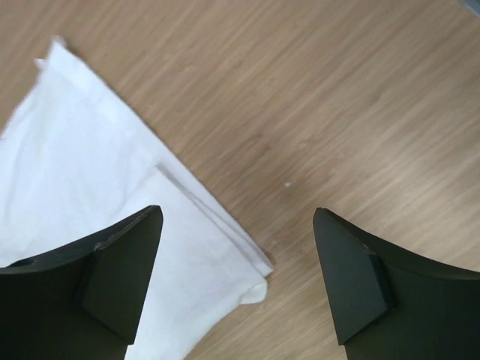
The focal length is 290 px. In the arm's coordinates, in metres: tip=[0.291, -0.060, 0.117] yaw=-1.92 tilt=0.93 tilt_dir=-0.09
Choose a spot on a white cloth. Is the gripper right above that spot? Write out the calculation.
White cloth: at (82, 163)
Spot straight below the gripper: (276, 203)
Offset right in the image ~ -0.201 m
Offset up in the image ~ 0.035 m
Image right, in the arm's axes = (cos(yaw), sin(yaw)) = (cos(-1.92), sin(-1.92)) = (-0.342, -0.940)
Image up, in the arm's axes = (-sin(yaw), cos(yaw)) = (0.940, -0.342)
Move = offset right * image right + offset up * image up = -0.201 * (-0.342, -0.940) + 0.035 * (0.940, -0.342) = (0.102, 0.177) m
Goal = tip + move = (0.291, -0.060) + (0.102, 0.177) = (0.393, 0.117) m
Length of the move = sqrt(0.102**2 + 0.177**2) = 0.204 m
Lined up (within 0.02 m)? 0.204 >= 0.02, so no
